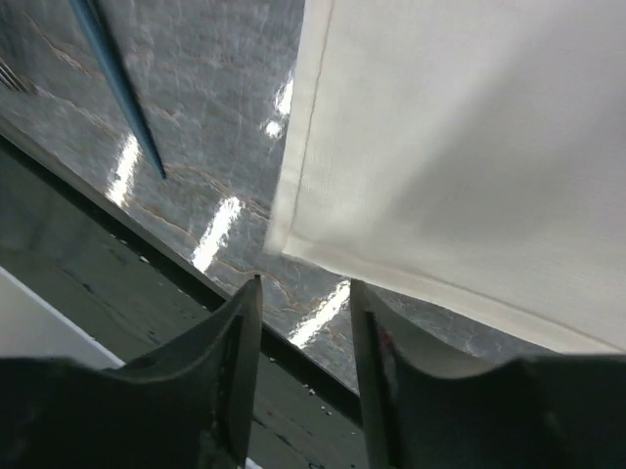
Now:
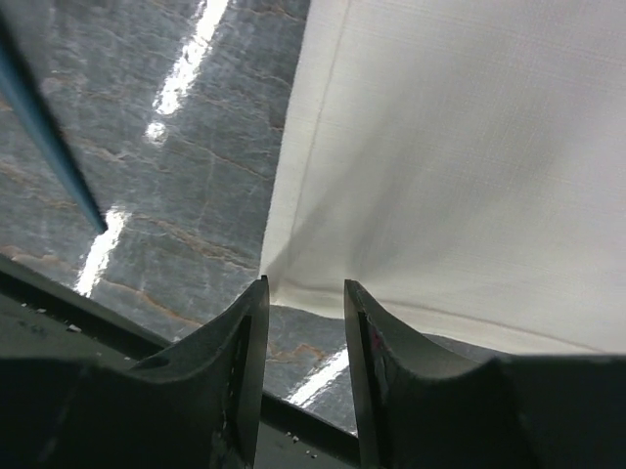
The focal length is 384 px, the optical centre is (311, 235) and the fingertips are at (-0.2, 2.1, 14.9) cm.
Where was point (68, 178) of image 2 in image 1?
[141, 134]
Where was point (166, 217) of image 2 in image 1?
[207, 169]
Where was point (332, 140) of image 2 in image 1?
[330, 103]
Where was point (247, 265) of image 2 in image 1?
[268, 216]
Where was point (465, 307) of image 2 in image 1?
[461, 277]
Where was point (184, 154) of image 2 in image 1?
[219, 116]
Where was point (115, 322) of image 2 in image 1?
[172, 258]
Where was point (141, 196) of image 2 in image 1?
[189, 151]
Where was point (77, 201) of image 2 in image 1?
[146, 153]
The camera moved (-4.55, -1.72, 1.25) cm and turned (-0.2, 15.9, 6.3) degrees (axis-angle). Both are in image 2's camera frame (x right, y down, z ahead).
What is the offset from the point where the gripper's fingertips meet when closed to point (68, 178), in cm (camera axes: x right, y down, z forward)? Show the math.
Same point in image 1: (141, 134)
Lens distortion: small
Without the rotation = (141, 134) rotated by (0.2, -15.9, -6.3) degrees = (-22, 142)
Parallax in x = -22 - 68 = -90 px
Pixels from centre = -22 - 311 = -333 px
Depth = (focal length * move right - pixels from centre * move ahead) / parallax = (384 * (-4.55) - (-333) * 1.25) / (-90) = (-1747.2 - (-416.25)) / (-90) = -1330.95 / (-90) = 14.8 cm
Right of the camera = (x - centre x) * depth / focal length = (68 - 311) * 14.8 / 384 = -9.4 cm
Down from the camera = (y - centre y) * depth / focal length = (178 - 235) * 14.8 / 384 = -2.2 cm
Offset = (right, down, depth) - fingertips = (-9.4, -2.2, 14.8) - (-0.2, 2.1, 14.9) = (-9.2, -4.3, -0.1) cm
Would closing now pinch that exact spot? no
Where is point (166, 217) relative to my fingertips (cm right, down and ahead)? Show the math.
Same point in image 1: (207, 169)
Lens distortion: small
Without the rotation = (207, 169) rotated by (0.2, -15.9, -6.3) degrees = (72, 179)
Parallax in x = 72 - 166 = -94 px
Pixels from centre = 72 - 311 = -239 px
Depth = (focal length * move right - pixels from centre * move ahead) / parallax = (384 * (-4.55) - (-239) * 1.25) / (-94) = (-1747.2 - (-298.75)) / (-94) = -1448.45 / (-94) = 15.4 cm
Right of the camera = (x - centre x) * depth / focal length = (166 - 311) * 15.4 / 384 = -5.8 cm
Down from the camera = (y - centre y) * depth / focal length = (217 - 235) * 15.4 / 384 = -0.7 cm
Offset = (right, down, depth) - fingertips = (-5.8, -0.7, 15.4) - (-0.2, 2.1, 14.9) = (-5.6, -2.8, 0.5) cm
Would closing now pinch that exact spot? no
